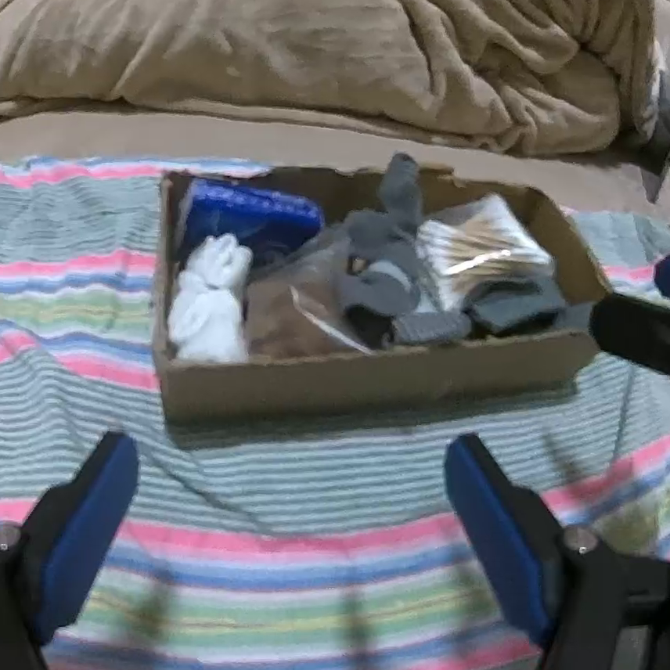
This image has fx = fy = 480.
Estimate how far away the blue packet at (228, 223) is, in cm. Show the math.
Real size ≈ 7.3 cm
Edge pixels: (182, 218), (315, 235)
Apparent size = √((315 - 182)² + (235 - 218)²) = 134 px
Distance from the camera = focal length · real size / apparent size = 480 · 7.3 / 134 = 26.1 cm
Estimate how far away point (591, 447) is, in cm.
25.3
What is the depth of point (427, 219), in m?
0.282
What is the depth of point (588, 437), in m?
0.256
